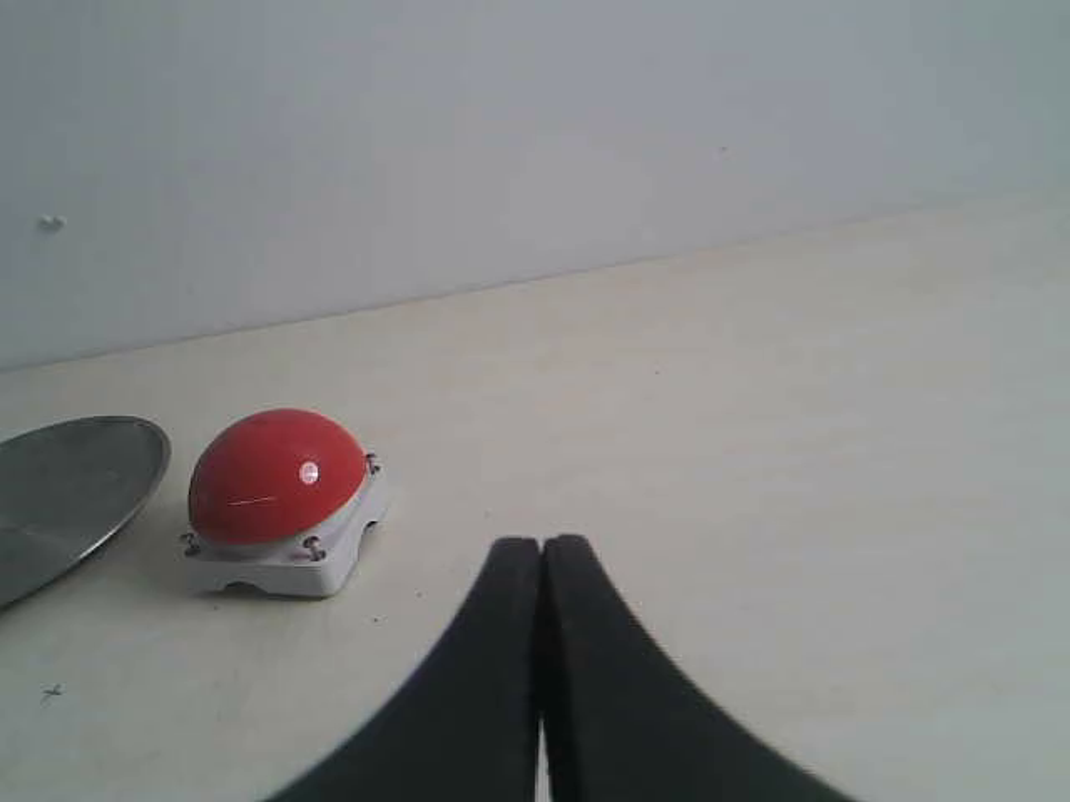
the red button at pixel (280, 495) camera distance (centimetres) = 40.3
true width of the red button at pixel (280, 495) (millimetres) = 100
